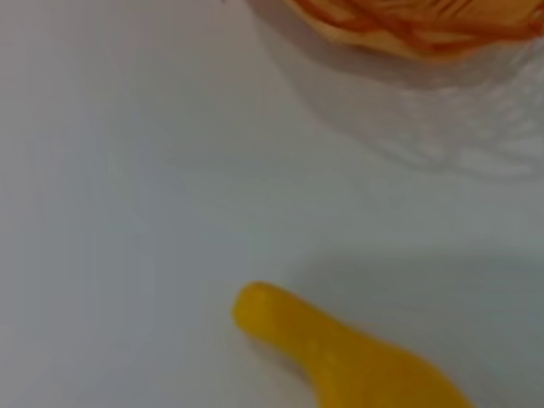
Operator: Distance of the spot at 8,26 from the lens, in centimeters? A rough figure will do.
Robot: The camera is 24 cm from the spot at 8,26.
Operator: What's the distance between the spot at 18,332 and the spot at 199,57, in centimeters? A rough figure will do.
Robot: About 9 cm.
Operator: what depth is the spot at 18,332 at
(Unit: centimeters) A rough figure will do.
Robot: Maybe 21 cm.
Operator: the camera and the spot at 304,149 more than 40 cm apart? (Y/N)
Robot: N
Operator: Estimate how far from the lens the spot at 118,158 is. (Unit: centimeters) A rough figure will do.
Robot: Its depth is about 23 cm.
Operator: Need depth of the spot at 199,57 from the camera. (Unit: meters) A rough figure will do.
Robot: The camera is 0.25 m from the spot at 199,57.
